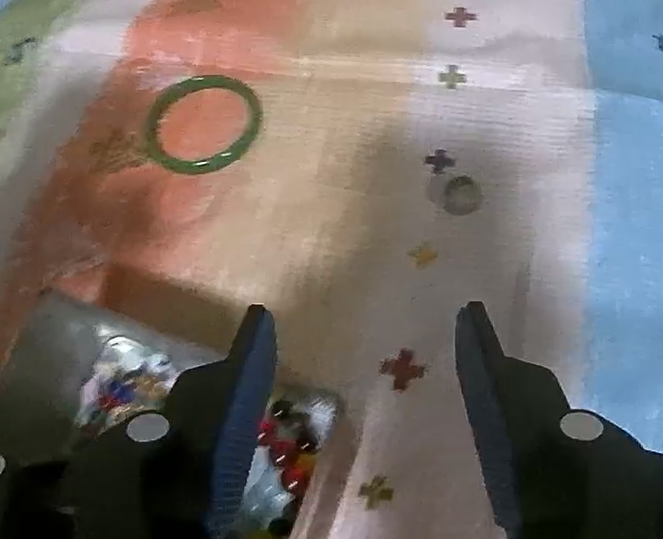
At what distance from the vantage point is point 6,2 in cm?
42.3

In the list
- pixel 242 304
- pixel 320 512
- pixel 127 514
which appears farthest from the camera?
pixel 242 304

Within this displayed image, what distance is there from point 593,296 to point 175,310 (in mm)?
206

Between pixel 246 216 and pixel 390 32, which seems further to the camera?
pixel 390 32

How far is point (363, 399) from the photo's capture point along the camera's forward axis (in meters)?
0.252

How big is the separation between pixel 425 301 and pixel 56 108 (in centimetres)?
28.1

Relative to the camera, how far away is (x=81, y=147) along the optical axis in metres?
0.330

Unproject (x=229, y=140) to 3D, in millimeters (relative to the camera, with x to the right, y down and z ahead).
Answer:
(-60, -74, 319)

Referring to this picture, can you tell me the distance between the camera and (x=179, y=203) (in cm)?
30.5

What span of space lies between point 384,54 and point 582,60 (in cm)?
12.4

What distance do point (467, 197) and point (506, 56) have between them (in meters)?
0.102

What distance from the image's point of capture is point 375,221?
286mm

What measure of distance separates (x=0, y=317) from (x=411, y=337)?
22.9cm

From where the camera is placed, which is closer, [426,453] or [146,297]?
[426,453]

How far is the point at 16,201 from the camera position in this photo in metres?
0.319

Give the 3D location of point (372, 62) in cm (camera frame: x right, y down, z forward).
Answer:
(2.4, -12.5, 32.6)

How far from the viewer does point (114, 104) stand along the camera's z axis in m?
0.342

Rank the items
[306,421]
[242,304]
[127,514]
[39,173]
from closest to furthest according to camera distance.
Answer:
[127,514] → [306,421] → [242,304] → [39,173]

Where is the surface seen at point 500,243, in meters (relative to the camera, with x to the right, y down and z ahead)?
(0.083, -0.012, 0.268)

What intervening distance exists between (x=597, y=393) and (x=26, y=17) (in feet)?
1.646

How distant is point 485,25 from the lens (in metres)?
0.325

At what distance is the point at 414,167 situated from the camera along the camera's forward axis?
29.4 cm

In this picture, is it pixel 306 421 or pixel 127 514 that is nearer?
pixel 127 514
